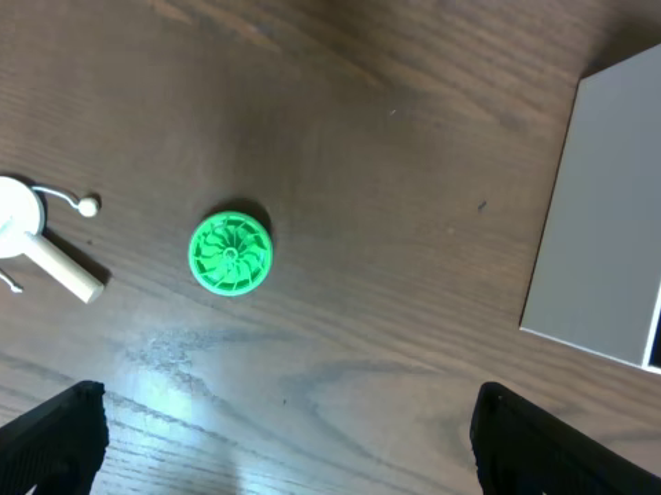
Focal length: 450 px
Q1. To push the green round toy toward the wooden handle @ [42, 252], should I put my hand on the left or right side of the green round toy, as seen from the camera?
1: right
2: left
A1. 1: right

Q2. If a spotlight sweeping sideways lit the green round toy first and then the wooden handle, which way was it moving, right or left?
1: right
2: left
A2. 2: left

